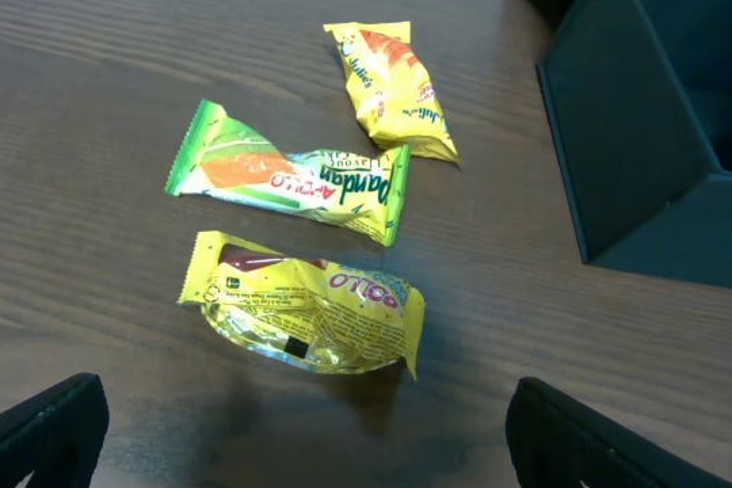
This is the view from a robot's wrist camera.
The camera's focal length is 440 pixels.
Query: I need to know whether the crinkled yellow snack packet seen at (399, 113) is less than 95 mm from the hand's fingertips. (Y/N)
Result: N.
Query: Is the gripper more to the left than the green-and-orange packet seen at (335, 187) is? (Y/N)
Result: Y.
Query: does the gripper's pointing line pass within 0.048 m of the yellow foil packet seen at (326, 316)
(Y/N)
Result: Y.
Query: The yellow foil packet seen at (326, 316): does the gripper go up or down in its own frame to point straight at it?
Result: Move the gripper down.
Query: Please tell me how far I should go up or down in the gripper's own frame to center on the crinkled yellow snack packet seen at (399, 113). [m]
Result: Shift 0.028 m up.
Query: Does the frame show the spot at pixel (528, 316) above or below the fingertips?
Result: The spot at pixel (528, 316) appears above the fingertips in the frame.
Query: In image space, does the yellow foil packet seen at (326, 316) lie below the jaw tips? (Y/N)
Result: N.
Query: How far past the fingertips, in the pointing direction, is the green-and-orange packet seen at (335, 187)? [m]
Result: Close to 0.143 m.
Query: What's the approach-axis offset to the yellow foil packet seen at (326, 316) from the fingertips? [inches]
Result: Roughly 3.2 in.
